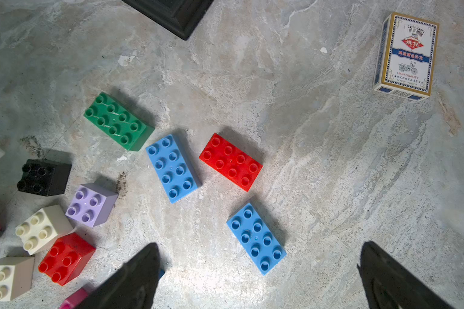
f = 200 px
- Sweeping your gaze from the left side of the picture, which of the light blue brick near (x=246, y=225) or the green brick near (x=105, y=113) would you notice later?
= the light blue brick
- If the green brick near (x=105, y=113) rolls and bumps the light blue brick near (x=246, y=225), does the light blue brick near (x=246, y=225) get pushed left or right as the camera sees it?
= right
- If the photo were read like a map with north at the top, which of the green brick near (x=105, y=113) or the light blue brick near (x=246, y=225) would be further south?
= the light blue brick
